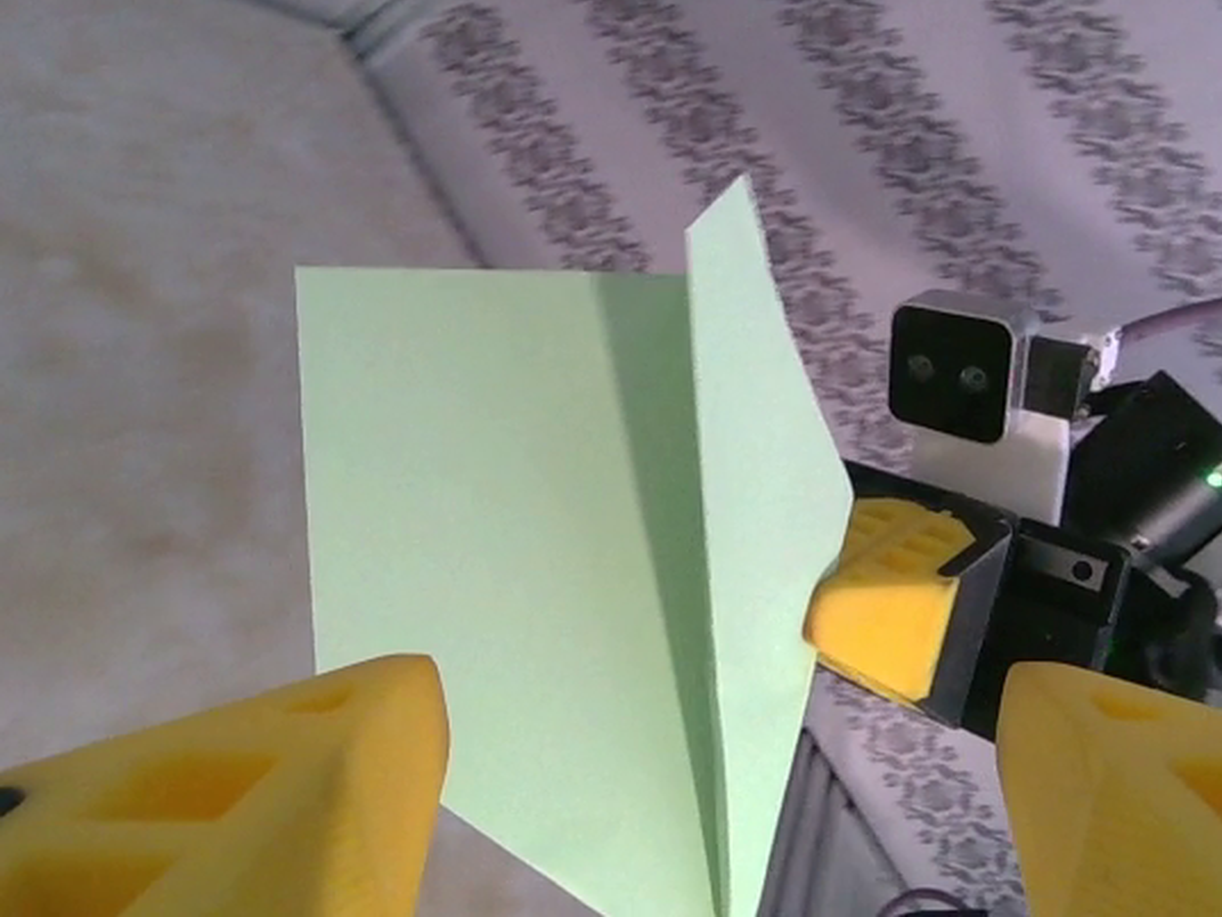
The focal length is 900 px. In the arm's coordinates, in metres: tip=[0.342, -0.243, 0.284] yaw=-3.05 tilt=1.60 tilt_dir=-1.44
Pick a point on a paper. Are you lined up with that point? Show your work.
Paper: at (580, 493)
Spot straight below the gripper: below the picture
Offset right in the picture ≈ 0.008 m
Offset up in the picture ≈ 0.096 m
Picture right, in the arm's axes = (cos(yaw), sin(yaw)) = (cos(-3.05), sin(-3.05)) = (-0.996, -0.091)
Picture up, in the arm's axes = (-sin(yaw), cos(yaw)) = (0.091, -0.996)
Move = offset right × picture right + offset up × picture up = 0.008 × (-0.996, -0.091) + 0.096 × (0.091, -0.996) = (0.001, -0.096) m
Target = tip + move = (0.342, -0.243) + (0.001, -0.096) = (0.343, -0.339) m
Length of the move = √(0.001² + (-0.096)²) = 0.096 m
Lined up (within 0.02 m)? 0.096 ≥ 0.02, so no
